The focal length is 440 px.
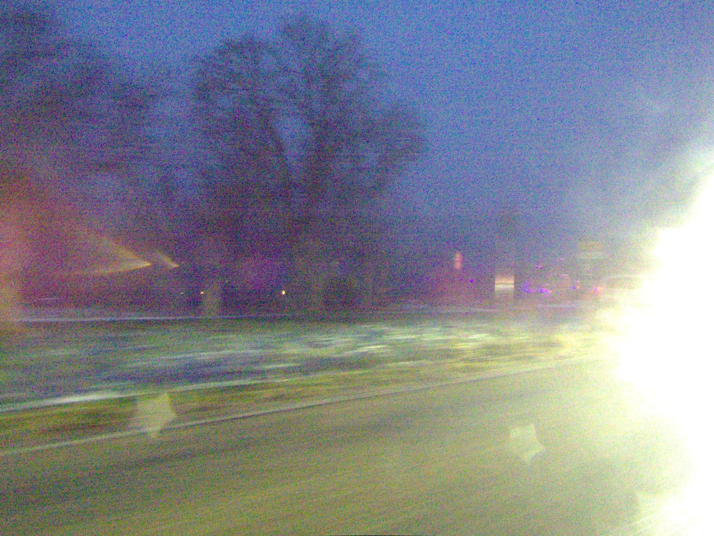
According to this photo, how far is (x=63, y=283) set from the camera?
2313 inches

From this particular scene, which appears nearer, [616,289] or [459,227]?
[616,289]

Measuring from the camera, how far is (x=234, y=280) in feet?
86.9

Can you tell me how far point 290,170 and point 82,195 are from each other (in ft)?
20.4

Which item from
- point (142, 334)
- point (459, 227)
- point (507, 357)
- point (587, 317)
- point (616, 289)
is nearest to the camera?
point (507, 357)

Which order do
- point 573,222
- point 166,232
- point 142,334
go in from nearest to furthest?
1. point 142,334
2. point 573,222
3. point 166,232

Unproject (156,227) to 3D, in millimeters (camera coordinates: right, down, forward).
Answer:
(-11842, -2301, 26748)

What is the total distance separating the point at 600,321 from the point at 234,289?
20430 millimetres

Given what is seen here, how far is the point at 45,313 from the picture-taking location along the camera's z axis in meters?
15.3

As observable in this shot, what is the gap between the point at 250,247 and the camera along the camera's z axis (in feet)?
83.4

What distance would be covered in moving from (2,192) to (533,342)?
528 inches

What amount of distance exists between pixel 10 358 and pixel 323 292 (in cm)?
1621

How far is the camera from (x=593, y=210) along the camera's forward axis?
568 inches

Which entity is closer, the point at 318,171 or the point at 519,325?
the point at 519,325

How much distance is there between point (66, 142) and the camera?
12.8m

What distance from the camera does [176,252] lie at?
26593mm

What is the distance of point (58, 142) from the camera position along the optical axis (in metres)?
12.8

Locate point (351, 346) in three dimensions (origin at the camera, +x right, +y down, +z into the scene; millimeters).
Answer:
(-84, 1400, 8179)

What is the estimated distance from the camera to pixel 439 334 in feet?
32.0

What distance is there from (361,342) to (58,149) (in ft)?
34.3

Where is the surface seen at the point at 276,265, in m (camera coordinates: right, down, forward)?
(-4.49, -0.12, 24.89)

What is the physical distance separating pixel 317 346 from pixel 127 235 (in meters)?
20.8

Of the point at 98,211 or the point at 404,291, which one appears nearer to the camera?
the point at 98,211
